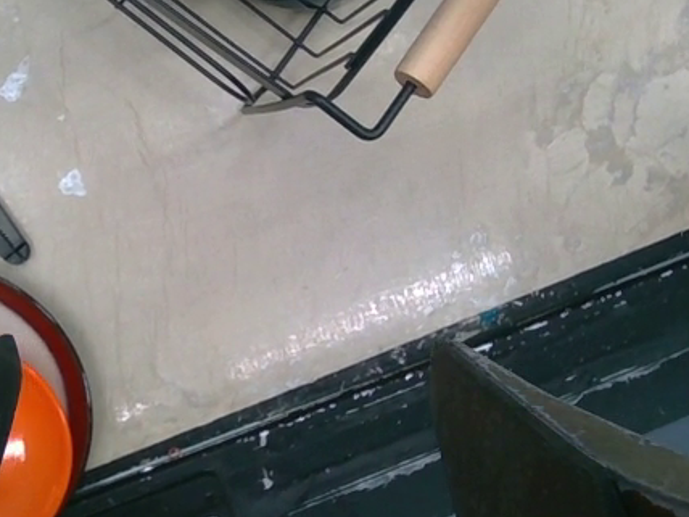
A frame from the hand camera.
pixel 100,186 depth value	17 inches
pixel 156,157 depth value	17 inches
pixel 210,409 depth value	18 inches
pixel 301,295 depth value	19 inches
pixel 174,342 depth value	18 inches
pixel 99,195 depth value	17 inches
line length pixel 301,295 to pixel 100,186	6 inches
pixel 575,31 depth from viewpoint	20 inches
